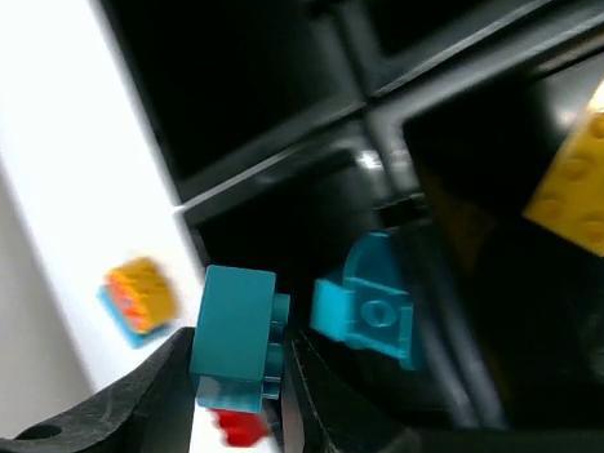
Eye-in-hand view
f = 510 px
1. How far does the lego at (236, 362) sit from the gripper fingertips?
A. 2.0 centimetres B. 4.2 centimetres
A. 2.0 centimetres
